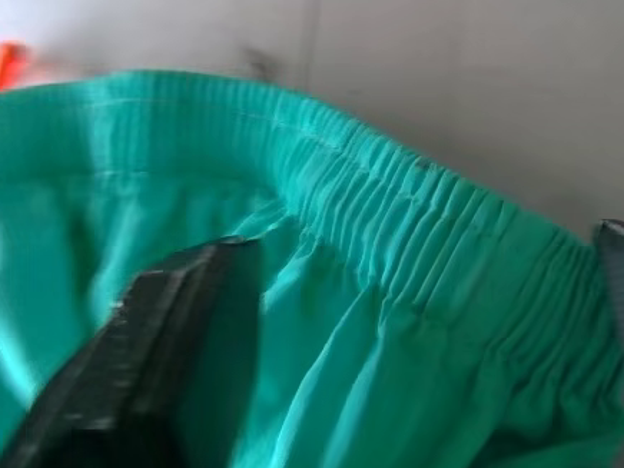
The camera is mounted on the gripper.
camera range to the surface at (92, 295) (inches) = 5
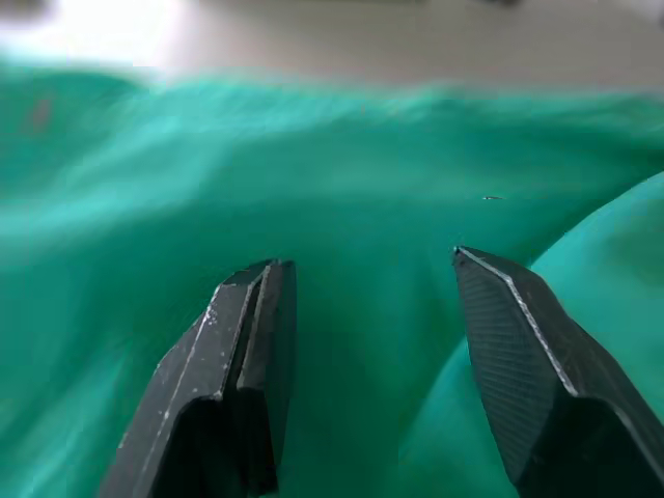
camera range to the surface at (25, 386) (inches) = 3
